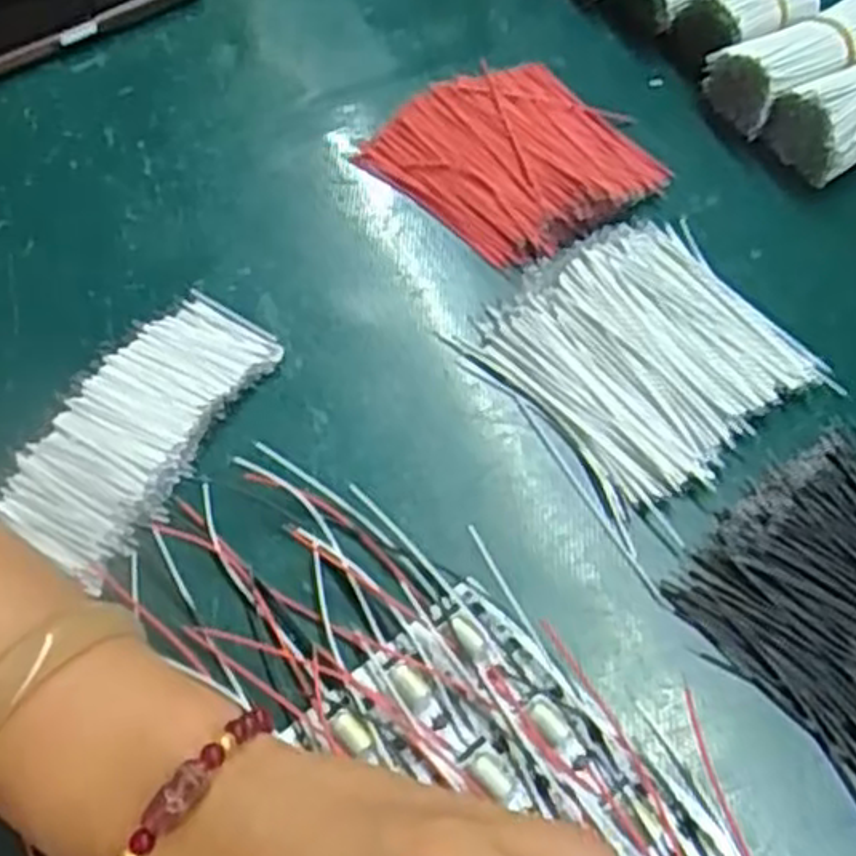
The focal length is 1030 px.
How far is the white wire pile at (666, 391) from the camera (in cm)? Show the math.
Opposite edges: (524, 274), (713, 479)
Physical size ≈ 9.8 cm
Size in the image = sqrt((713 - 524)^2 + (479 - 274)^2) = 279 px
Distance = focal length * physical size / size in the image = 1030 * 9.8 / 279 = 36.2 cm
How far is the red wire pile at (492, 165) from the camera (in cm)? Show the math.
Opposite edges: (356, 155), (668, 181)
Physical size ≈ 12.5 cm
Size in the image = sqrt((668 - 356)^2 + (181 - 155)^2) = 313 px
Distance = focal length * physical size / size in the image = 1030 * 12.5 / 313 = 41.1 cm
